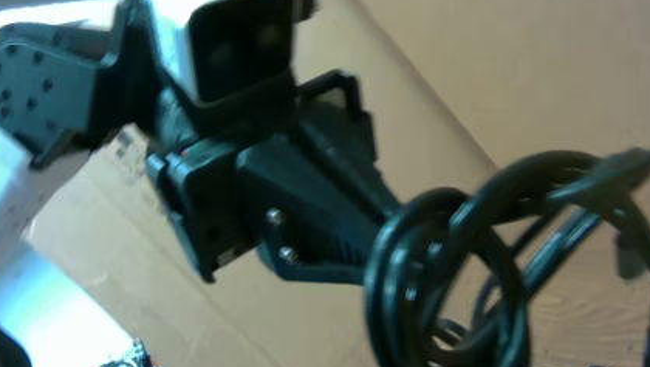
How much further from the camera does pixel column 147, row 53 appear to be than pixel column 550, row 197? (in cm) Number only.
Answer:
14.6
